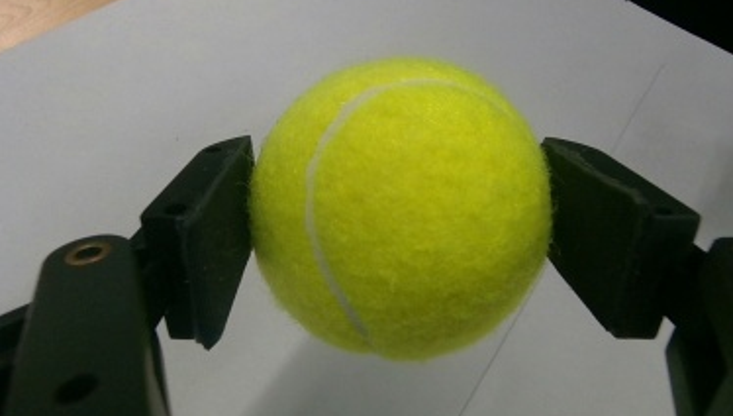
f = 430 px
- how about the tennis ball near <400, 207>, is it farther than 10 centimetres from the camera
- No.
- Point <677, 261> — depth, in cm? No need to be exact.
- 8 centimetres.
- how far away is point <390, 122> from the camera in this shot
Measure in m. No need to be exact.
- 0.08 metres.
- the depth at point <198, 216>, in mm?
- 78 millimetres.
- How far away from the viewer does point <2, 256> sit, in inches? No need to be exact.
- 7 inches.
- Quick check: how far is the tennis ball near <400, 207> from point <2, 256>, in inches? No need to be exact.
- 7 inches.
